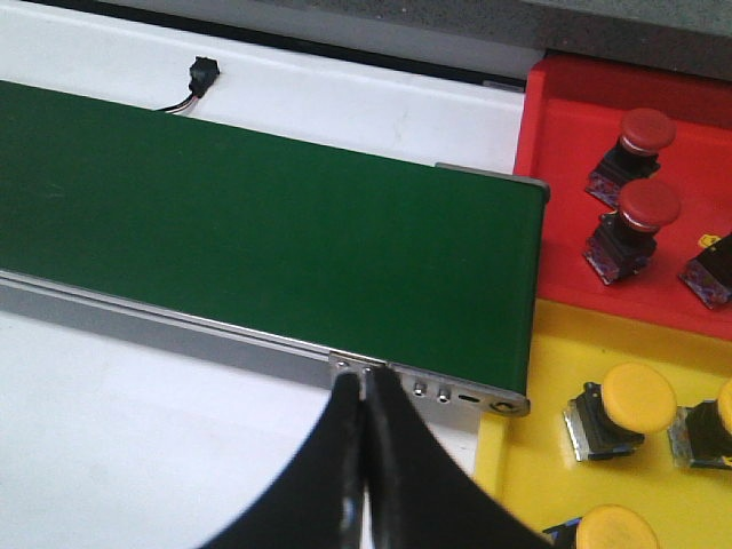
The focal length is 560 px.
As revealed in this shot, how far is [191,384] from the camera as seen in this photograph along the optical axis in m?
0.379

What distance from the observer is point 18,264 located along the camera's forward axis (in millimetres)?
344

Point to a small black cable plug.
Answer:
(203, 78)

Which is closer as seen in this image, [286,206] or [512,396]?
[512,396]

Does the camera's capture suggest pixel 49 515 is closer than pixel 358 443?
No

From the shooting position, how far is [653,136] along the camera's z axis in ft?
1.293

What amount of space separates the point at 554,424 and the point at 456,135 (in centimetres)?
26.0

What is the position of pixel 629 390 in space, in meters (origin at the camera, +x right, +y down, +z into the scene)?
(0.139, 0.067, 0.295)

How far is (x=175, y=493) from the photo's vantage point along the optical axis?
34.3cm

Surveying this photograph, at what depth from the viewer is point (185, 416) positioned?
36.8 cm

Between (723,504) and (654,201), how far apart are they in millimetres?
186

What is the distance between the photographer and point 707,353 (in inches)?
14.58

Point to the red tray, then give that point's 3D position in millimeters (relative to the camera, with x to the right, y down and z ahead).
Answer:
(561, 137), at (174, -108, 496)

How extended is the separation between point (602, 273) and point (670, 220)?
68mm

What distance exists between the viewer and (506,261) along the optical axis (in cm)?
34.8

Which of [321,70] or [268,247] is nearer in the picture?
[268,247]

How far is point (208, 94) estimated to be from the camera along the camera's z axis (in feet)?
1.737

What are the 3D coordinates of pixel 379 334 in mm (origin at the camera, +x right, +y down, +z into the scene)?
(10, 42, 322)

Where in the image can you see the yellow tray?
(538, 344)

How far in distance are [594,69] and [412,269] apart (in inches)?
10.90
